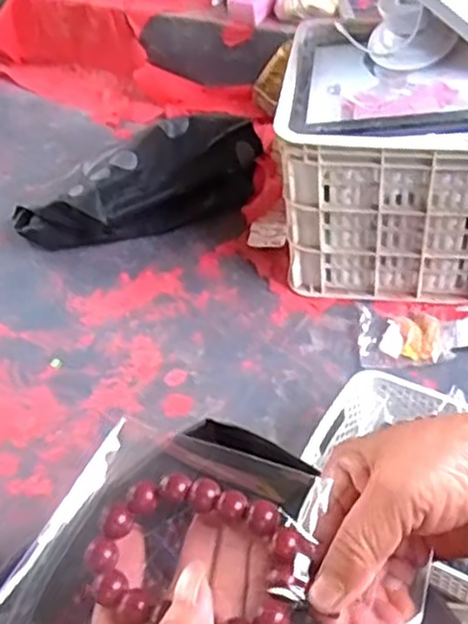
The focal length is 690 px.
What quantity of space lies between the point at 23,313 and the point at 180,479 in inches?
35.43

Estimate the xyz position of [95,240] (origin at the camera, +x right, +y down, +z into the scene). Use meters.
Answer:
(-0.250, -0.130, 1.271)

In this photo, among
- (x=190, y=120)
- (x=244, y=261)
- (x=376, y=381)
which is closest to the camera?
(x=376, y=381)

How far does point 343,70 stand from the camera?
0.974 meters

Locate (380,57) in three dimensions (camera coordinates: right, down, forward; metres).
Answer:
(0.213, -0.371, 0.971)

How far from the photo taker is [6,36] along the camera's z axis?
1726 mm

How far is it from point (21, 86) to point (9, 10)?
17.7 centimetres

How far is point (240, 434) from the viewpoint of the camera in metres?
0.721

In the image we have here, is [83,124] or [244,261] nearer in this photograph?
[244,261]

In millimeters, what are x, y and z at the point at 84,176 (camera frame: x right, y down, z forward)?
(-252, -231, 1184)

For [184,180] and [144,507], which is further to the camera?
[184,180]

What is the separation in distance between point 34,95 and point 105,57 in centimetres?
19.2

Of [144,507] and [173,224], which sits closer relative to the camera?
[144,507]

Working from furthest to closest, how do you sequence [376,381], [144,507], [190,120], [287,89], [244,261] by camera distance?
[190,120] → [244,261] → [287,89] → [376,381] → [144,507]

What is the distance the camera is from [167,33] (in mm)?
1536

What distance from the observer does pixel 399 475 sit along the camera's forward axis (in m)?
0.281

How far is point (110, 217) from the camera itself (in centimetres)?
118.5

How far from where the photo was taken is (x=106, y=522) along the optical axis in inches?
12.85

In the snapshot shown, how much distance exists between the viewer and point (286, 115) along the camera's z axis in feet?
3.009

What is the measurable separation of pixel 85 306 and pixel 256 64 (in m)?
0.672

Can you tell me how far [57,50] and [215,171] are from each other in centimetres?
68.0

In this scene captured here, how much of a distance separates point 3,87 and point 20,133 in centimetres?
24.0

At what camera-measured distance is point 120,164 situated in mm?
1208
